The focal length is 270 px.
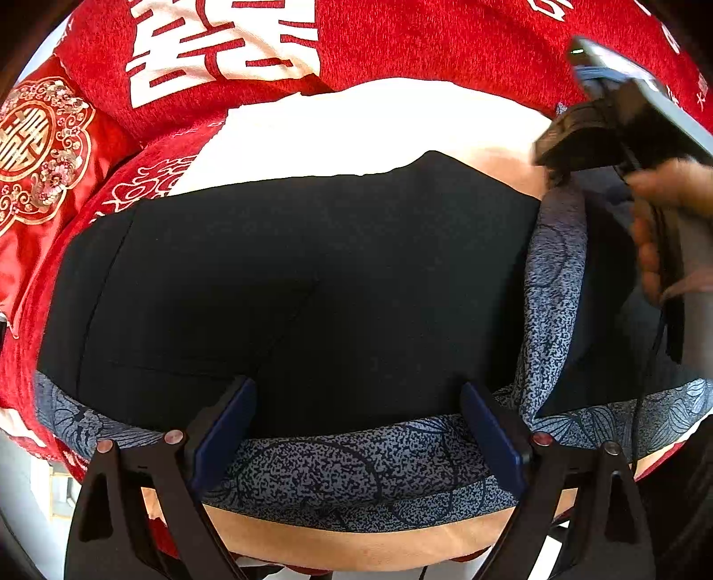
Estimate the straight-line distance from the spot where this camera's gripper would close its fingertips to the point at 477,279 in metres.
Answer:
0.080

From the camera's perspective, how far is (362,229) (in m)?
0.153

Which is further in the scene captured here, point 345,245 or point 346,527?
point 345,245

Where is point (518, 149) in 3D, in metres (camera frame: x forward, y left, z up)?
(0.255, -0.196, 0.190)

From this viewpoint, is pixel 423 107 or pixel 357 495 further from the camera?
pixel 423 107

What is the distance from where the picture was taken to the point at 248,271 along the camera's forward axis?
14.3cm

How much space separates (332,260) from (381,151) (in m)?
0.164

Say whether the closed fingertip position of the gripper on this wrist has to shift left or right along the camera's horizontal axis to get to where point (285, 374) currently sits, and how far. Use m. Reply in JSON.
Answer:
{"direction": "left", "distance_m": 0.033}

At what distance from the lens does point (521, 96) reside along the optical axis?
0.292m

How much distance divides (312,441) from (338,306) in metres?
0.064

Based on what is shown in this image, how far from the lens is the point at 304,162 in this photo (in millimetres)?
232

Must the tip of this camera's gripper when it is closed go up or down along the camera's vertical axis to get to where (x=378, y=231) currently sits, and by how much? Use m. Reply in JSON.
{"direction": "up", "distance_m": 0.076}

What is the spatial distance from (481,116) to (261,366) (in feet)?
1.302

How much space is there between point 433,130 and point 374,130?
0.070 metres

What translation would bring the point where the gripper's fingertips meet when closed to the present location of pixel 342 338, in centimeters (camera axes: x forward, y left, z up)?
(-0.4, 0.7, 1.9)

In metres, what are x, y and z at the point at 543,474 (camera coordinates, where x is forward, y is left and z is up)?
(0.049, -0.048, -0.043)

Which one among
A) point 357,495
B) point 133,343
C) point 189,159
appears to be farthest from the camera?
point 189,159

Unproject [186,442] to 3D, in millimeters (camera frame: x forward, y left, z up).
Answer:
(63, 52, -41)

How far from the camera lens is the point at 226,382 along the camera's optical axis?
0.117 metres

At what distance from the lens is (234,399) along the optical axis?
9.0cm

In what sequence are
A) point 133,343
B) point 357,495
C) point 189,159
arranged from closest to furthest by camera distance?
point 357,495 < point 133,343 < point 189,159

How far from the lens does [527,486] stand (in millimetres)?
50

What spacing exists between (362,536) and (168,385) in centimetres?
12.1

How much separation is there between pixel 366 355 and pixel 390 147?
221mm

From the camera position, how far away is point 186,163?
24.5 centimetres

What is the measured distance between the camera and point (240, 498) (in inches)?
3.24

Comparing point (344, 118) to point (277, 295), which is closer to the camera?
point (277, 295)
